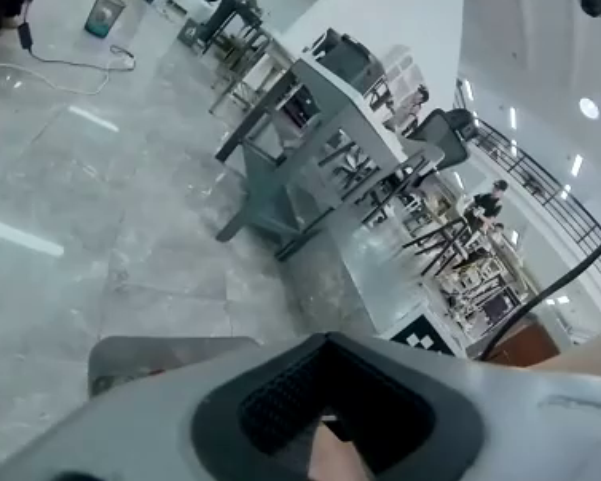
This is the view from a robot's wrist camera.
For my depth test, please say which of the surface at (367, 220) and the surface at (302, 325) is the farther object.
The surface at (367, 220) is the farther one.
Checking: how far is the surface at (386, 262) from my camera right now (centimeters)?
It's 153.4 centimetres away.
How far away does the surface at (99, 281) sit from the point where this was shot (centimeters)?
Looks like 56.6 centimetres.
